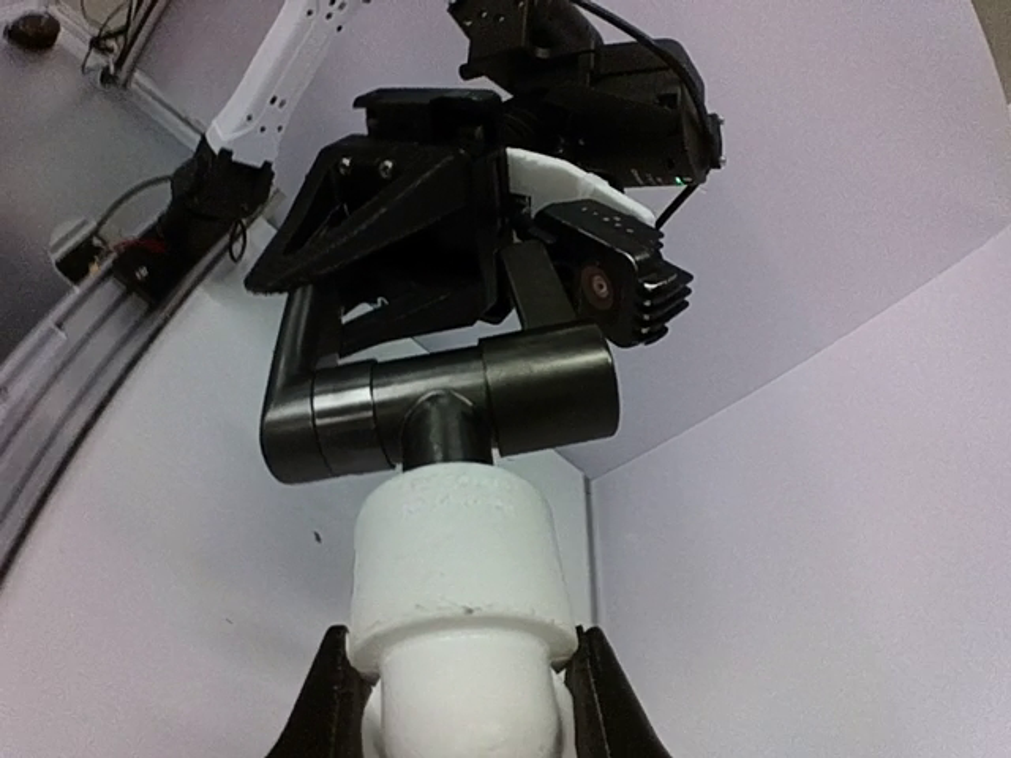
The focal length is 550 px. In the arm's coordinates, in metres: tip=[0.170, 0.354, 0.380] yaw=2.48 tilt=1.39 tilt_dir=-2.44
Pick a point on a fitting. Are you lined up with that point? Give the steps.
Fitting: at (458, 553)
Spot straight below the gripper: (106, 722)
Error right in the image ≈ -0.025 m (as if seen from straight overhead; perspective puts the point's pixel right of the landing spot)
Error up in the image ≈ 0.007 m
Image right, in the arm's axes = (cos(yaw), sin(yaw)) = (cos(2.48), sin(2.48)) = (-0.789, 0.614)
Image up, in the arm's axes = (-sin(yaw), cos(yaw)) = (-0.614, -0.789)
Move = error right × image right + error up × image up = -0.025 × (-0.789, 0.614) + 0.007 × (-0.614, -0.789) = (0.015, -0.021) m
New position = tip + move = (0.170, 0.354) + (0.015, -0.021) = (0.185, 0.333) m
Length of the move = √(0.015² + (-0.021)²) = 0.026 m
Lined up (within 0.02 m)? 0.026 ≥ 0.02, so no
